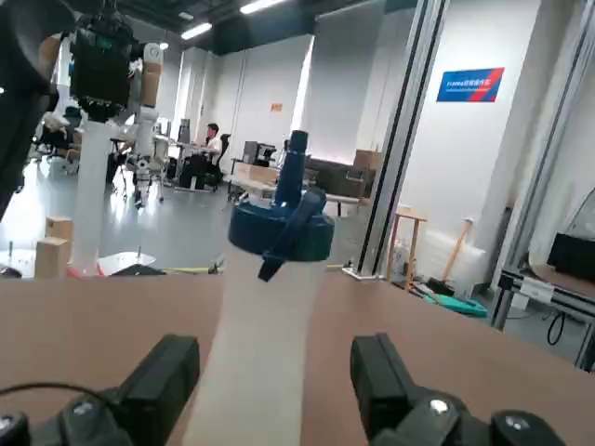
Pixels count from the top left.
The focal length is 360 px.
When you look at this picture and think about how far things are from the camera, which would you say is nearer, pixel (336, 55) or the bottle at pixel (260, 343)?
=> It looks like the bottle at pixel (260, 343) is nearer.
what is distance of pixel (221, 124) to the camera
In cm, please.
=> Estimated at 670.1 centimetres.
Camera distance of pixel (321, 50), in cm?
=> It's roughly 575.1 centimetres from the lens.
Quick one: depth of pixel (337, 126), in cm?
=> Its depth is about 535.7 centimetres.
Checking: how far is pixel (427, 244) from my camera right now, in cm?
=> It's roughly 358.1 centimetres from the lens.
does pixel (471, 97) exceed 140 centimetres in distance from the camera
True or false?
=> True
